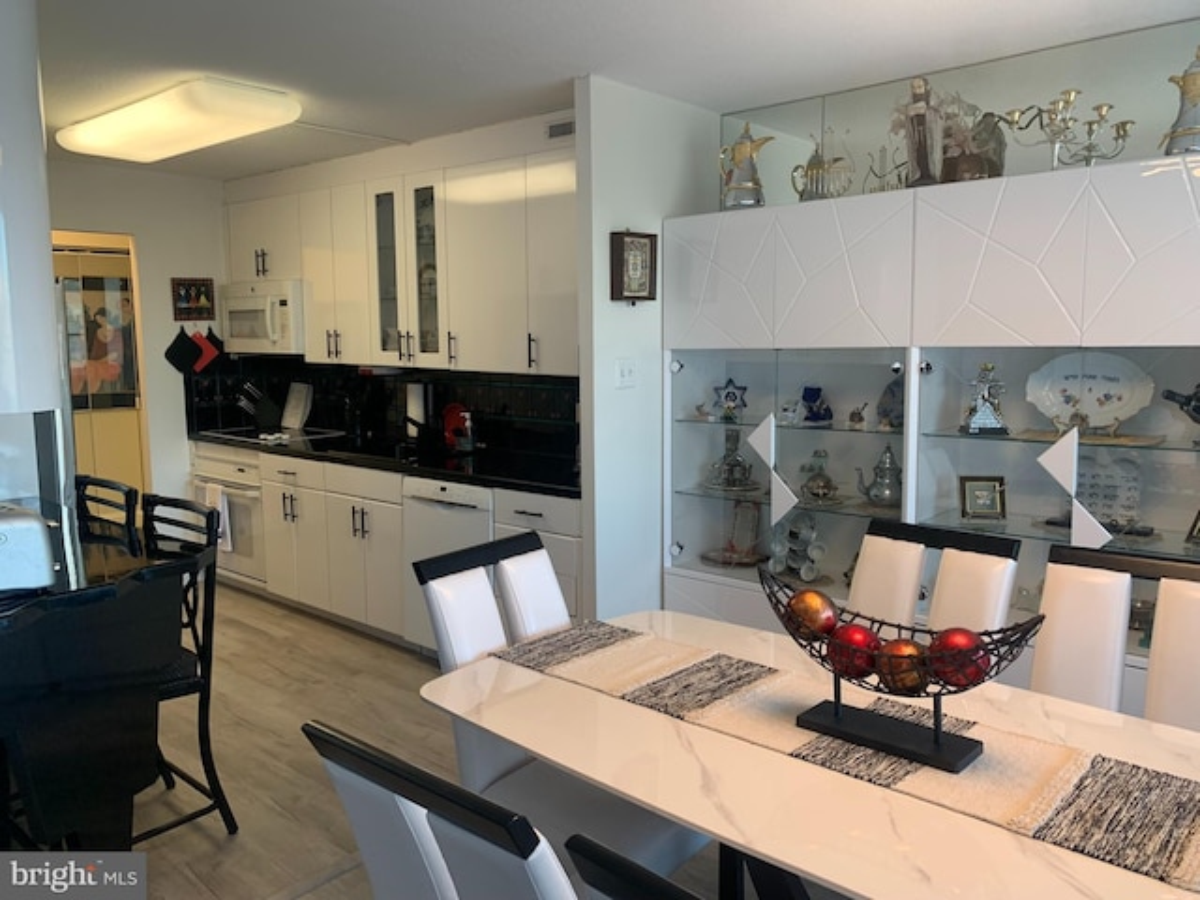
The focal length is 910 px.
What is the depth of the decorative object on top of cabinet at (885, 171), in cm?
348.4
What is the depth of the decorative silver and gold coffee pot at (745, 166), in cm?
367.6
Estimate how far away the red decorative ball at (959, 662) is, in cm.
159.7
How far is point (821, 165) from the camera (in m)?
3.564
